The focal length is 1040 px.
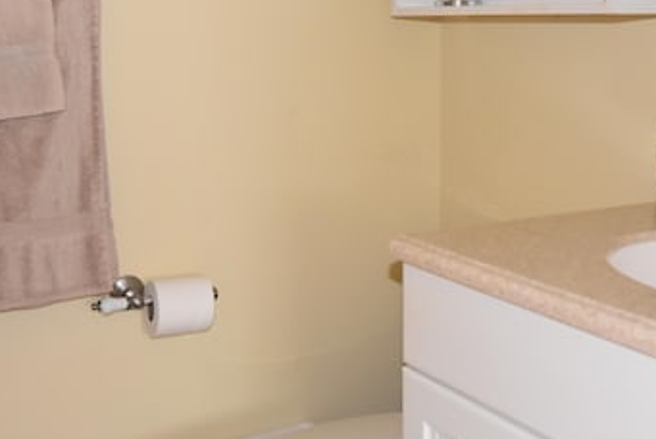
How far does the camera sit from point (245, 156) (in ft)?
6.72

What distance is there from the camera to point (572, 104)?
73.2 inches

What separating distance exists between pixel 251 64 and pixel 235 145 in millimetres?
159

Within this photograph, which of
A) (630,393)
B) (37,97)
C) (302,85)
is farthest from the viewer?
(302,85)

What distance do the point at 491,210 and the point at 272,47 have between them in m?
0.55

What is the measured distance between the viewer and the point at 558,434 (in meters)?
1.17

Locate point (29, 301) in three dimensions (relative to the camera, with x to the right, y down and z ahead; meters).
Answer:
(-0.50, 0.13, 1.81)

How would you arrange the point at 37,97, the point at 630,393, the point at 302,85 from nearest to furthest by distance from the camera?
the point at 630,393 < the point at 37,97 < the point at 302,85

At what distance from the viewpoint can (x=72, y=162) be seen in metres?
1.83

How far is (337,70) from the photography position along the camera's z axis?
2113 millimetres

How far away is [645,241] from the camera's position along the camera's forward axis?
1395mm

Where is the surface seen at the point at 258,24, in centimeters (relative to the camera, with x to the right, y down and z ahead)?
(-13, -38, 202)

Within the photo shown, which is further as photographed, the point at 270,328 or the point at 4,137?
the point at 270,328

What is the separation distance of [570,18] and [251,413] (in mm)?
1002

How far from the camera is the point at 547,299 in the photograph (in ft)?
3.75

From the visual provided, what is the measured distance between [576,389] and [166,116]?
1082mm

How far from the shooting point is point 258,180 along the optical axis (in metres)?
2.07

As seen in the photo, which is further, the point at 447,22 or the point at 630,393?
the point at 447,22

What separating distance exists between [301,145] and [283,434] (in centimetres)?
56

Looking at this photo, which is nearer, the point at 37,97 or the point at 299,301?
the point at 37,97

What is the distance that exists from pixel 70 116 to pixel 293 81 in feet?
1.51

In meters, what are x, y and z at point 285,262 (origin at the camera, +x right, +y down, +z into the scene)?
(-0.08, 0.09, 2.13)

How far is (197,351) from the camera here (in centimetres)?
208
